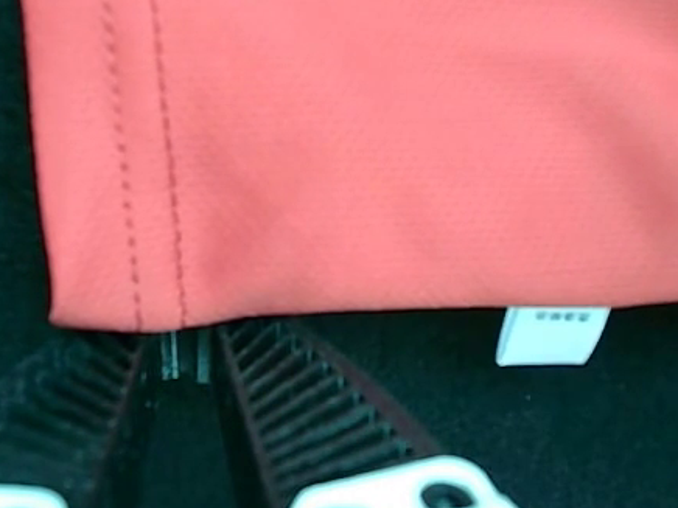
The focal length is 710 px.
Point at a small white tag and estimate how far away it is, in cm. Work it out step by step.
Position in the image: (540, 336)
Endpoints: (499, 337), (599, 337)
Apparent size = 599 - 499 = 100 px
Real size ~ 1.6 cm
Distance from the camera = focal length * real size / apparent size = 710 * 1.6 / 100 = 11.4 cm
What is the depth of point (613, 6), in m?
0.11
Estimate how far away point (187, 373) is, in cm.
12.2
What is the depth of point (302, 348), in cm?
10.0
